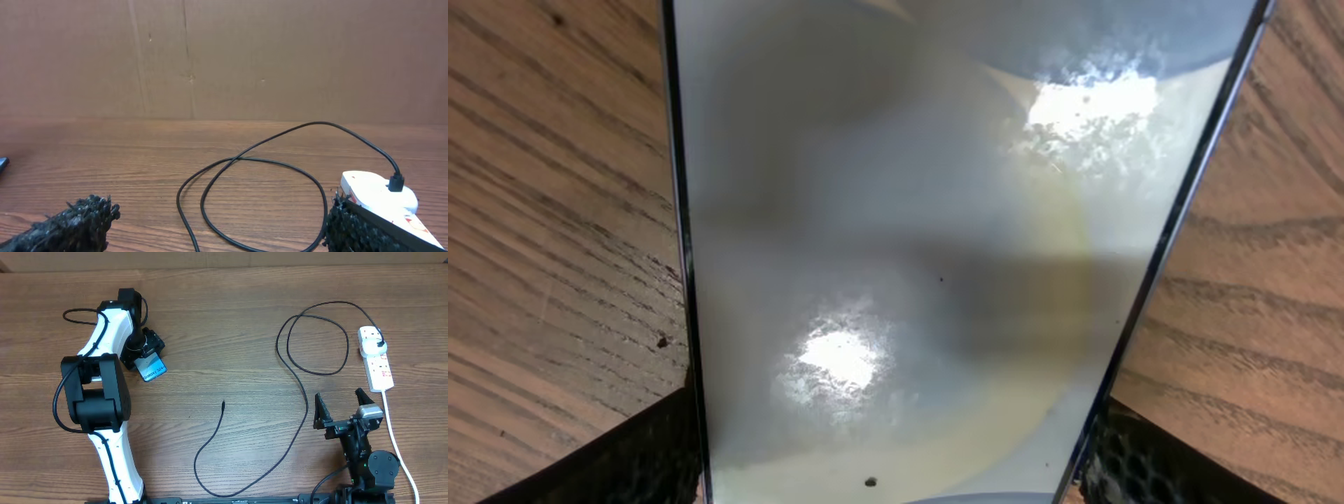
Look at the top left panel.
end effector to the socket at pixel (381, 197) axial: 15 centimeters
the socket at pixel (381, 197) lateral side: right
